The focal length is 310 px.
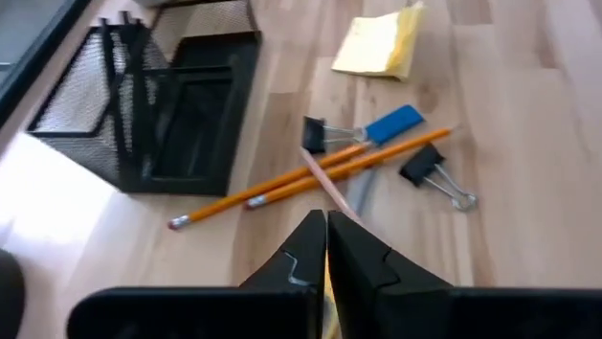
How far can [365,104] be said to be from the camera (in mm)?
282

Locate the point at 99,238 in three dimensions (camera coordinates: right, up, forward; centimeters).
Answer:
(-17.2, -5.9, 26.2)

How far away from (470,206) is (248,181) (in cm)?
17.5

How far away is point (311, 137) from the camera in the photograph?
268 mm

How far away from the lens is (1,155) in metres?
0.333

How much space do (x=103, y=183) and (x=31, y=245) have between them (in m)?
0.078

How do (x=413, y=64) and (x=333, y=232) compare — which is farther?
(x=413, y=64)

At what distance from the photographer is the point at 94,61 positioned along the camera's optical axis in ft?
0.801

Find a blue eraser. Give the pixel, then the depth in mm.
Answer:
[395,123], 264 mm

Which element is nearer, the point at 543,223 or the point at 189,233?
the point at 543,223

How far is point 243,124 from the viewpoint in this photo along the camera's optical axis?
11.81 inches

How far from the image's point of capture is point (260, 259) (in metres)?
0.233

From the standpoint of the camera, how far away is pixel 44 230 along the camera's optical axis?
0.912 ft

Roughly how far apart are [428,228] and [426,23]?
224 millimetres

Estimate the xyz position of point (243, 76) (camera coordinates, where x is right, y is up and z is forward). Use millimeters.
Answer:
(-56, 90, 301)

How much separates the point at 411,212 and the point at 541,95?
0.505 feet

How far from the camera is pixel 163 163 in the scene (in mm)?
278

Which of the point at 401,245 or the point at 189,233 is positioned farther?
the point at 189,233
